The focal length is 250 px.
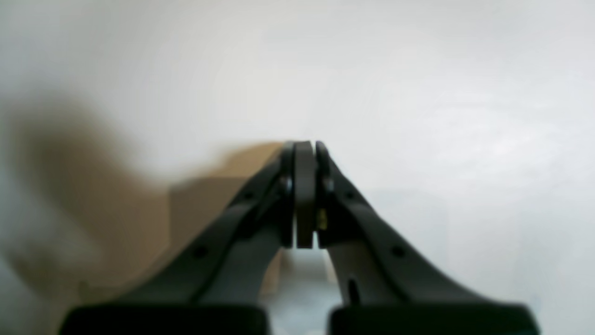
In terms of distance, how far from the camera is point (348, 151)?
0.131 meters

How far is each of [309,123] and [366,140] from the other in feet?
0.100

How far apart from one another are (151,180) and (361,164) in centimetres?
12.1

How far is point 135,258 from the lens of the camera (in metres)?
0.155

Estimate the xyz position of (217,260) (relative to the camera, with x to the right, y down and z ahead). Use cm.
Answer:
(-2.1, 2.2, 6.1)

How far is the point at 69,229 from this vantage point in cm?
16.0

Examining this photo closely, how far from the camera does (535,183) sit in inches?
4.72

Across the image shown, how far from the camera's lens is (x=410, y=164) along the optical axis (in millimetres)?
127

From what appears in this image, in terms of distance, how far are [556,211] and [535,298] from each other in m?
0.047

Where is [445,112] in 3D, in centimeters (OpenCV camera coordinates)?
(6.9, -2.8, 12.2)

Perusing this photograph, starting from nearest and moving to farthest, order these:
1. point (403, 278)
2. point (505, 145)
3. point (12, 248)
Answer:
point (403, 278) < point (505, 145) < point (12, 248)

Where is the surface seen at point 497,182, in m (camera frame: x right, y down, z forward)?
(0.095, 0.006, 0.122)

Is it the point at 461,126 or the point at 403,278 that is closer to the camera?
the point at 403,278

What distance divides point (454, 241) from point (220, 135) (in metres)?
0.135

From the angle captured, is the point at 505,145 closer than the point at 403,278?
No

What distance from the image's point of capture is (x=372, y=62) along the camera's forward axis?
123mm

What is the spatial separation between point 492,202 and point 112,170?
0.210 m

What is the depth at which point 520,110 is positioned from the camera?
0.117 metres

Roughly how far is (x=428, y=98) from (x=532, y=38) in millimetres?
52

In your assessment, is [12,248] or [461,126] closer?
[461,126]

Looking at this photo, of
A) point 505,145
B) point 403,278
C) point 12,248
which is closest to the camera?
point 403,278

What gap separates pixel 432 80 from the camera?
0.121 m

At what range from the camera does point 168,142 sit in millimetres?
144
